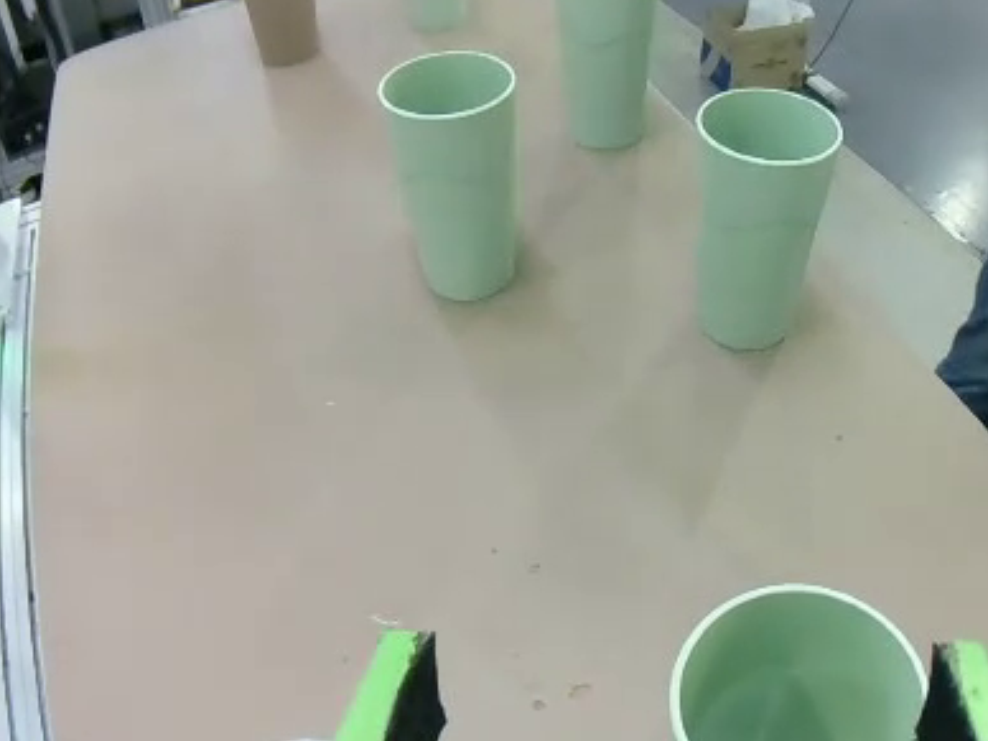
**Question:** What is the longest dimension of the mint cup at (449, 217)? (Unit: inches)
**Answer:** 6.9 inches.

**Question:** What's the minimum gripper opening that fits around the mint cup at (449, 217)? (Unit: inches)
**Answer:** 3.1 inches.

